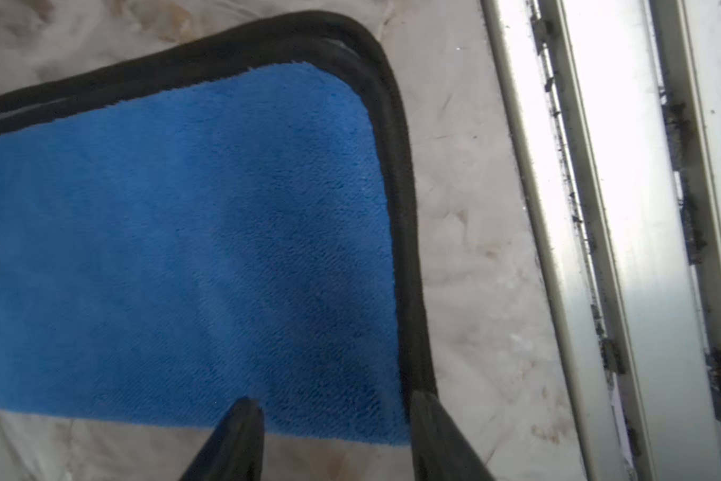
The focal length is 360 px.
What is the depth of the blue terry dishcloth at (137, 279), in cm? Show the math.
Physical size ≈ 14.3 cm
Opposite edges: (123, 101), (150, 423)
Size in pixels = √((150 - 123)² + (423 - 101)²) = 323 px
Depth = focal length × physical size / size in pixels = 360 × 14.3 / 323 = 15.9 cm
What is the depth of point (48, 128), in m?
0.158
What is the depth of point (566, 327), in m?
0.128
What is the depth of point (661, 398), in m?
0.124
